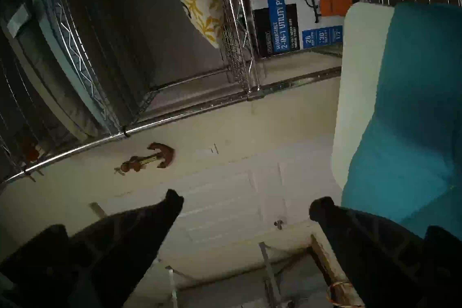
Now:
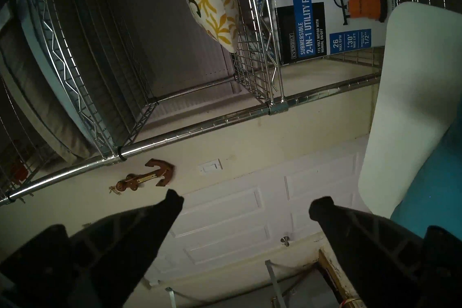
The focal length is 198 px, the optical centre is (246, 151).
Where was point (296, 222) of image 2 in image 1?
[289, 207]
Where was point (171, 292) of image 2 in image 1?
[171, 271]
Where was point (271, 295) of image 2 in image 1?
[264, 275]
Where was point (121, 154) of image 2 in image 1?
[125, 132]
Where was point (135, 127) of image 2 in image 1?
[138, 112]
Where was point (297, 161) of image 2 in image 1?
[289, 148]
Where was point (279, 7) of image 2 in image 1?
[256, 9]
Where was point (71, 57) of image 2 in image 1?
[84, 51]
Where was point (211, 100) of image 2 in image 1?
[208, 89]
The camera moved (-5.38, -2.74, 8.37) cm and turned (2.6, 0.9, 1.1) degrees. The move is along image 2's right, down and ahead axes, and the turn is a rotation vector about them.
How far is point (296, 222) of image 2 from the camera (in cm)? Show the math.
In image 1: (289, 207)
Lens distortion: small
Without the rotation = (289, 207) rotated by (-2.6, -0.9, -1.1) degrees = (287, 216)
Parallax in x = 287 - 296 = -9 px, too small to triangulate
Depth by eye ≈ 146.0 cm
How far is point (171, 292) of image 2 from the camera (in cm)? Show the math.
In image 1: (171, 271)
Lens distortion: too large to triangulate
Depth by eye ≈ 146.3 cm
